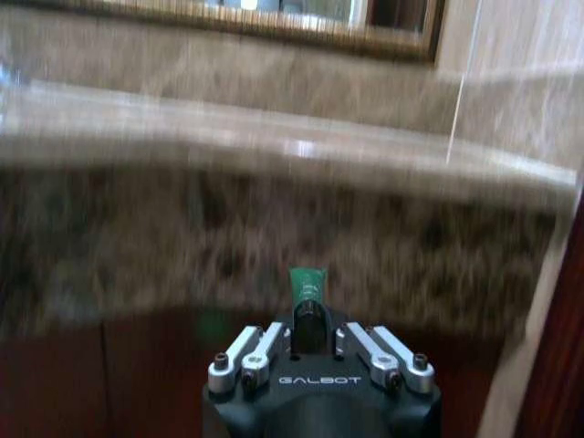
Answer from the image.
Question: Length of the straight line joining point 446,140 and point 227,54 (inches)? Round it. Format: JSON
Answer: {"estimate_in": 21}

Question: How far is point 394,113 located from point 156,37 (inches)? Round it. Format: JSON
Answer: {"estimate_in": 22}

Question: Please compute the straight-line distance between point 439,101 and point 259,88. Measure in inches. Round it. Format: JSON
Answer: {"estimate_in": 17}

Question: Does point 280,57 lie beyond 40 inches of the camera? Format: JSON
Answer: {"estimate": false}

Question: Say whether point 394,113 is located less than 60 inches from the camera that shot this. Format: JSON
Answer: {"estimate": true}

